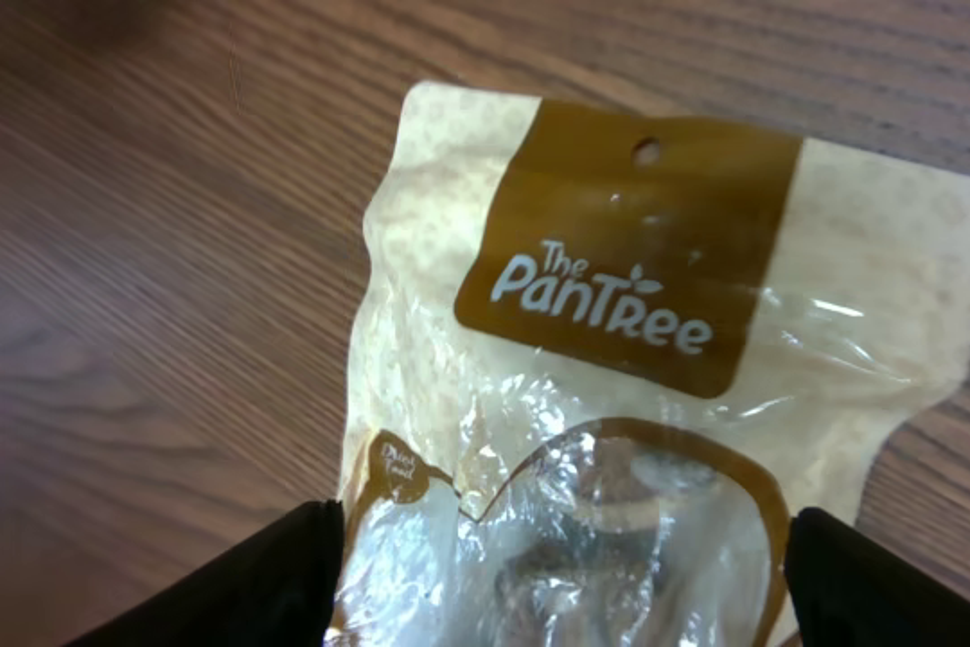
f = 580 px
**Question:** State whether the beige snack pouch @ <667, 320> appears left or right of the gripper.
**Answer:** Right.

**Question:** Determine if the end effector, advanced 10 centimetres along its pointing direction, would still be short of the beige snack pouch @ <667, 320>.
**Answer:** No.

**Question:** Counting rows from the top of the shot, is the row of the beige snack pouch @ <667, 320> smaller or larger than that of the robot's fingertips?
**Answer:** Smaller.

